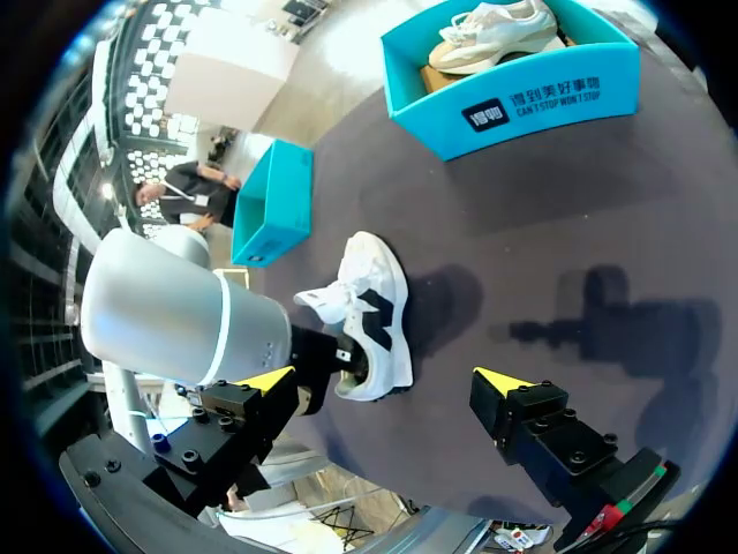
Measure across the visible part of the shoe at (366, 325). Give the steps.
Actual span ≈ 22.4 cm
Edges: (340, 267), (394, 388)
Apparent span = sqrt((394 - 340)^2 + (388 - 267)^2) = 133 px
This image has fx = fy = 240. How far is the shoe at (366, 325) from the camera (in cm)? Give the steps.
Depth = focal length * actual span / apparent span = 240 * 22.4 / 133 = 40.4 cm
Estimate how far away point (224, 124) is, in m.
4.38
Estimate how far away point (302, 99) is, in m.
2.82
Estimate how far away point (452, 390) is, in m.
0.34
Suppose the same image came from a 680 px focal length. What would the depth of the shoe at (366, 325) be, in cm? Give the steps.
Depth = focal length * actual span / apparent span = 680 * 22.4 / 133 = 114.5 cm
